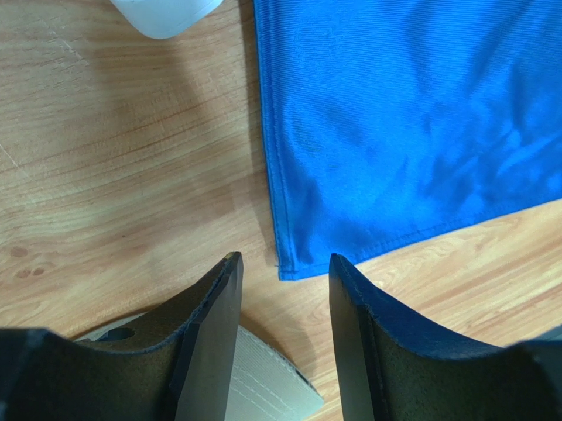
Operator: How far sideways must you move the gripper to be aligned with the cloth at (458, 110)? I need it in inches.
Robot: 3.1in right.
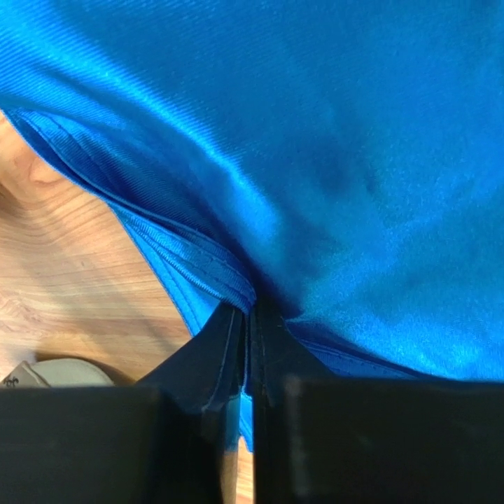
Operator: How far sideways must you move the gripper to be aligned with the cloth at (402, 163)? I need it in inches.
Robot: 1.4in right.
